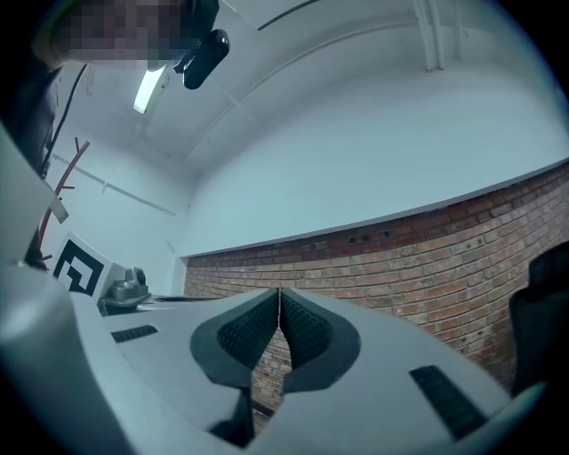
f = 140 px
- depth reading for pixel (404, 261): 54.7 cm
- pixel (376, 238) distance from lens: 65.9 cm
- depth at pixel (189, 189): 217.4 cm
- Euclidean pixel (314, 113)–pixel (189, 189): 234.4 cm
- camera range to pixel (314, 113): 105.9 cm
- pixel (197, 113) to pixel (404, 261) dist: 259.9 cm
